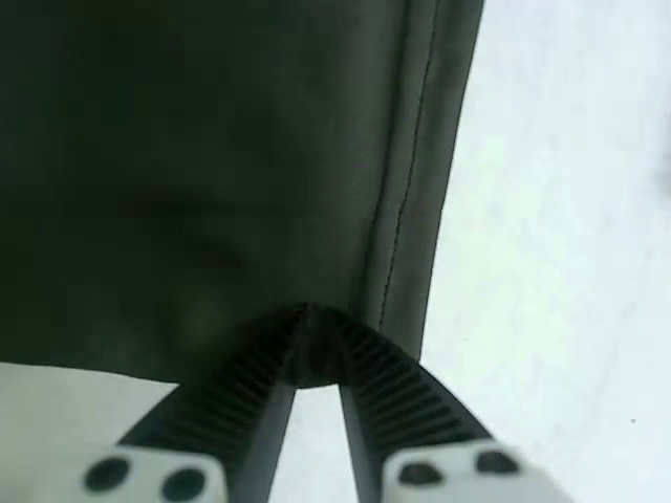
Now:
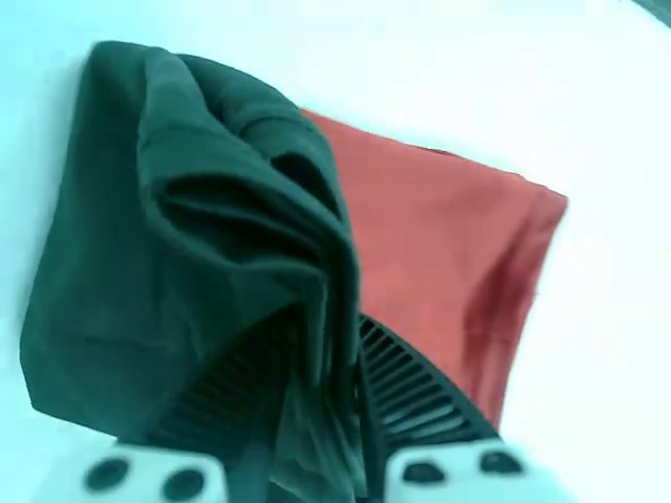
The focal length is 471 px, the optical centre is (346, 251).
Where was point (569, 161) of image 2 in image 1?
out of view
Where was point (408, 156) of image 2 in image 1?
out of view
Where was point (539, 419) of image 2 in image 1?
out of view
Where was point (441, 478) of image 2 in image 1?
on the gripper
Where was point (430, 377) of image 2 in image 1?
on the gripper
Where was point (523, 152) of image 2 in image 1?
out of view
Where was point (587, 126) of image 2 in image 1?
out of view
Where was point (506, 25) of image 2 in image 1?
out of view
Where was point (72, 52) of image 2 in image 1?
out of view
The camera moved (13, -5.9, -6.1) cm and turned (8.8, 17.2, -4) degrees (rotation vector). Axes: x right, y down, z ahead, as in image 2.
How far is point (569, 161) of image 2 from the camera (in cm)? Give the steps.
Same point in image 1: out of view, so can't triangulate
Depth ≈ 28.8 cm
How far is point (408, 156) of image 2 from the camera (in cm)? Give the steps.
Same point in image 1: out of view, so can't triangulate
Depth ≈ 23.6 cm
